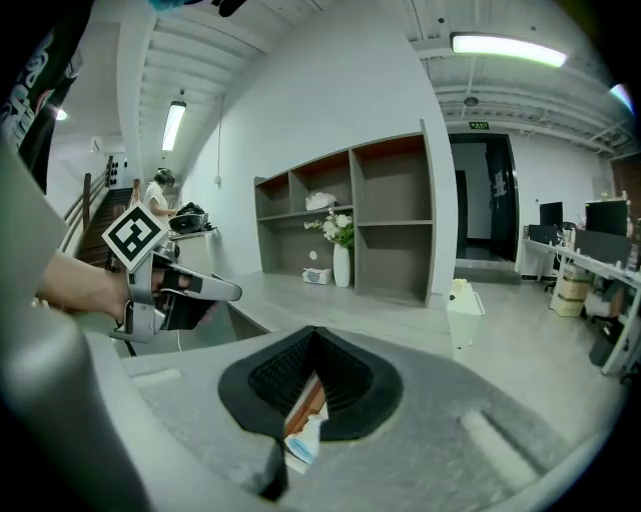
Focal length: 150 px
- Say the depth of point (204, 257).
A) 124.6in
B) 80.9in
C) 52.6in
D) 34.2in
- C
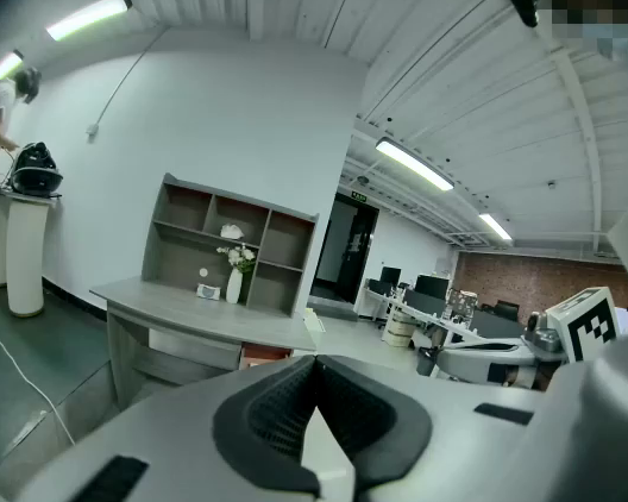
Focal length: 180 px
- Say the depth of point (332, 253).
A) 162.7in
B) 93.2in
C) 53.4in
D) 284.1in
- A
